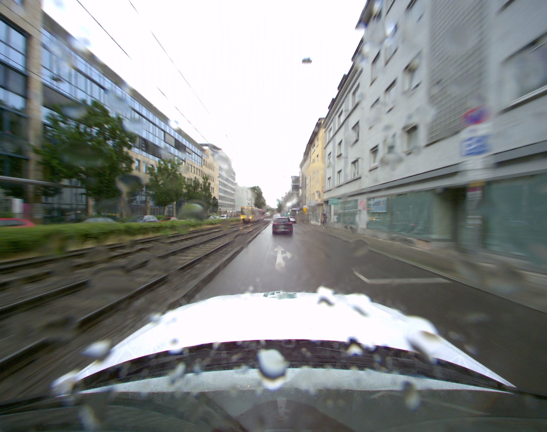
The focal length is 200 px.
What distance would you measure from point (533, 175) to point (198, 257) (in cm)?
1017

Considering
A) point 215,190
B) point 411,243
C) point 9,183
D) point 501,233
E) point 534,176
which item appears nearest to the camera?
point 534,176

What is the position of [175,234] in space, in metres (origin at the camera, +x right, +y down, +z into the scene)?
(-7.91, 1.53, 15.87)

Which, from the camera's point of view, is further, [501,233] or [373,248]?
[373,248]

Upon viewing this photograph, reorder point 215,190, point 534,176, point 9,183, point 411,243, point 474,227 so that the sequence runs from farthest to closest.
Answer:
point 215,190
point 9,183
point 411,243
point 474,227
point 534,176

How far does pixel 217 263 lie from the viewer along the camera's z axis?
245 inches

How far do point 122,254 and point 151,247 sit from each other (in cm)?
298

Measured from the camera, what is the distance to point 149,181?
3068 cm

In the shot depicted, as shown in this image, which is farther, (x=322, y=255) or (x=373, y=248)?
(x=373, y=248)

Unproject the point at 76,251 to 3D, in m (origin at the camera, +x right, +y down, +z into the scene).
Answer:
(-8.00, 1.44, 8.15)

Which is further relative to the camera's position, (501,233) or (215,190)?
(215,190)

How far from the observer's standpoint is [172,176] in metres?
30.3

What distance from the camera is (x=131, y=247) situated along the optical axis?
10.1 m

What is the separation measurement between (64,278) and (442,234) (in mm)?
12537

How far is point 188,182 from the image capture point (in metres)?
41.1

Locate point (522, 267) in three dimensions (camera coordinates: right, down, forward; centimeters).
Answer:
(618, 132, 516)

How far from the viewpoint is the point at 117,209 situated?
26.5 meters

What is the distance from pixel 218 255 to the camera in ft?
25.9

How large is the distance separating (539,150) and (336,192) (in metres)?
17.7

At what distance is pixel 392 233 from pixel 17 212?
22919 mm

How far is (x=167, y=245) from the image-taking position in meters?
10.6

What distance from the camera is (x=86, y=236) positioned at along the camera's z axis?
926 centimetres

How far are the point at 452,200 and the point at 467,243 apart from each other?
5.86ft
